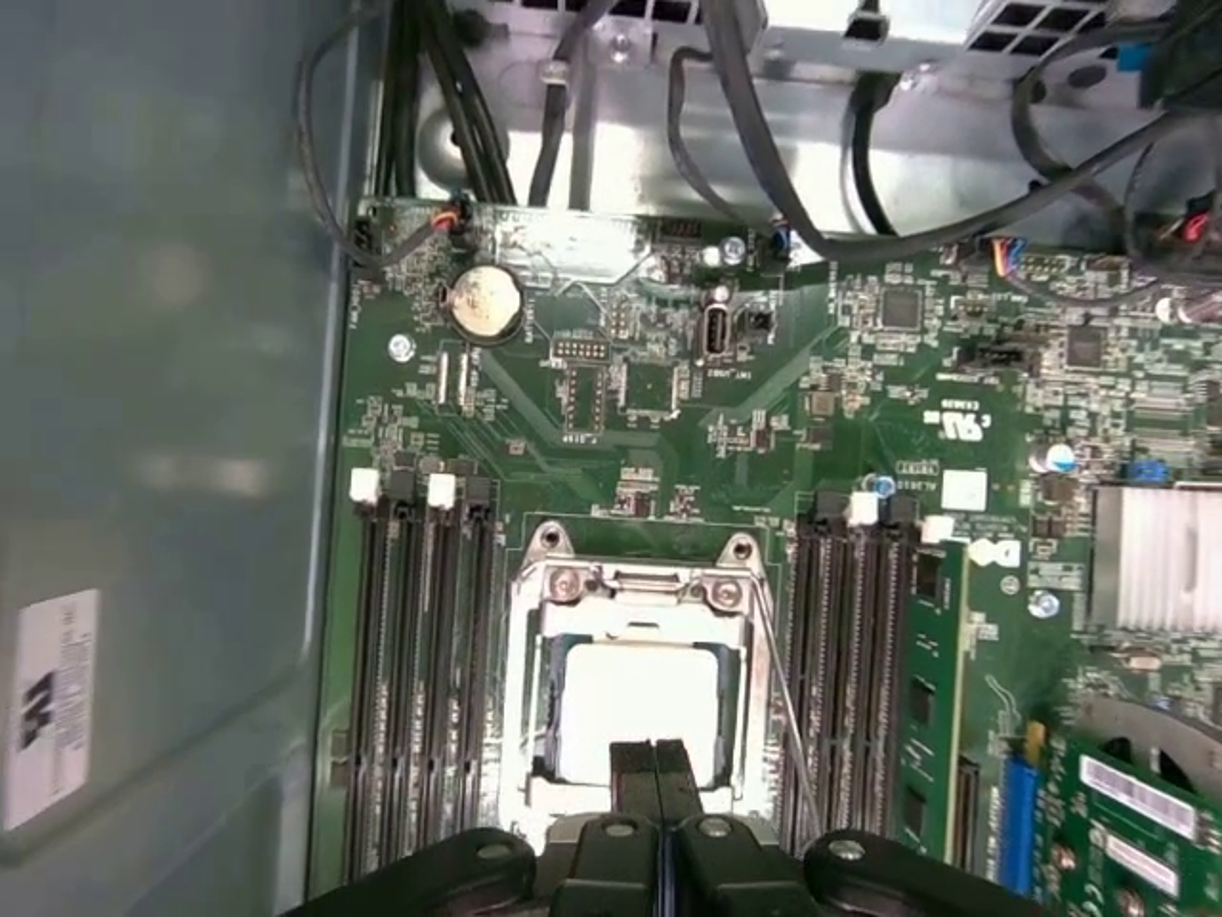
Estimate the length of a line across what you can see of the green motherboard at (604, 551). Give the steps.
Physical size ≈ 22.6 cm
Edge pixels: (330, 549), (1092, 557)
Size in the image = √((1092 − 330)² + (557 − 549)²) = 762 px
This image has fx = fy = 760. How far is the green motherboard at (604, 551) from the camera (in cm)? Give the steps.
Depth = focal length × physical size ÷ size in the image = 760 × 22.6 ÷ 762 = 22.5 cm
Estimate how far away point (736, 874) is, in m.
0.096
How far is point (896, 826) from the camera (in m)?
0.214
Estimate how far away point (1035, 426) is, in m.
0.227
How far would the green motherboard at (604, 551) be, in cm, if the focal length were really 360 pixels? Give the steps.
Depth = focal length × physical size ÷ size in the image = 360 × 22.6 ÷ 762 = 10.7 cm
